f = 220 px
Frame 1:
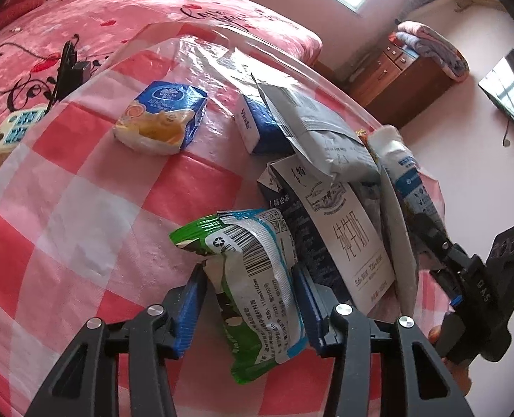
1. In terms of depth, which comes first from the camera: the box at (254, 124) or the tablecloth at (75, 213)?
The tablecloth is nearer.
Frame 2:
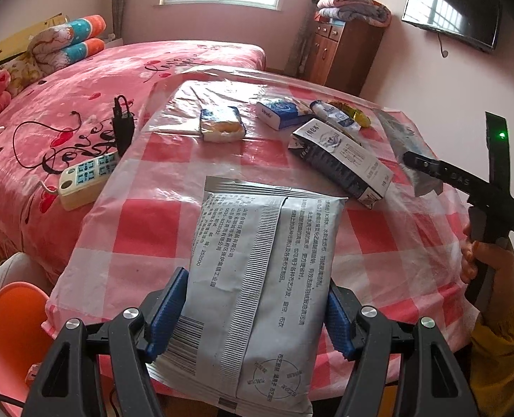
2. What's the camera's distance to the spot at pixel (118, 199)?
I'd estimate 6.9 in.
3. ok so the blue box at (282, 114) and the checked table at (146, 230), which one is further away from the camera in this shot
The blue box is deeper.
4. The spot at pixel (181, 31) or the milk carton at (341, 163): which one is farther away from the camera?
It would be the spot at pixel (181, 31).
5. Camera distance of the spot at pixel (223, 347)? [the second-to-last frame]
About 4.3 in from the camera.
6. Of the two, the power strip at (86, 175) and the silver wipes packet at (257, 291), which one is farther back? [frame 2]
The power strip.
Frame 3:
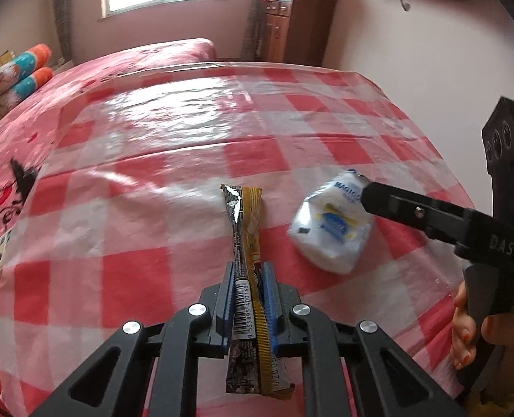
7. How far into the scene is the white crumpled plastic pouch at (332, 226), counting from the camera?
Roughly 5.6 in.
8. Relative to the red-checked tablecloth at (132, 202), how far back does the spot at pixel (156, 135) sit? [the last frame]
Depth difference is 2.2 in.
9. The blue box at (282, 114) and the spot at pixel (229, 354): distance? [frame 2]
Looks like 11.2 in.
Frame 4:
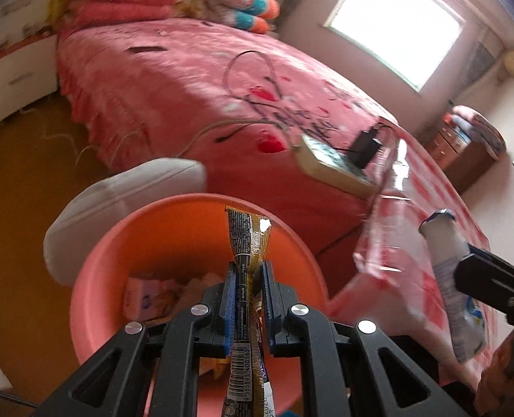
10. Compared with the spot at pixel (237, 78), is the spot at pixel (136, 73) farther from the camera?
Nope.
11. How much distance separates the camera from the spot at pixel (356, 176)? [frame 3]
Approximately 6.7 in.
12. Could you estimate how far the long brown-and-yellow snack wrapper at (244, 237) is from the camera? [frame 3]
Looks like 5.2 in.
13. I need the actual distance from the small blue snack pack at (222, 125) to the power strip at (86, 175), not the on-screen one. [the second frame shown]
Around 9.2 in.
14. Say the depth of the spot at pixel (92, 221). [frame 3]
Maybe 5.7 in.
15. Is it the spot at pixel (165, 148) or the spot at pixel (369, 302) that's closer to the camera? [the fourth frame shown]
The spot at pixel (369, 302) is closer to the camera.
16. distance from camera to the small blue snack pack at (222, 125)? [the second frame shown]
The small blue snack pack at (222, 125) sits about 9.9 in away.
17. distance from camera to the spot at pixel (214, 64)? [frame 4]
It's 21.4 in away.
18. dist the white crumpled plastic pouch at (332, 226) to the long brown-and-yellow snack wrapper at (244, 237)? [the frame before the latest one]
I'd say 2.3 in.
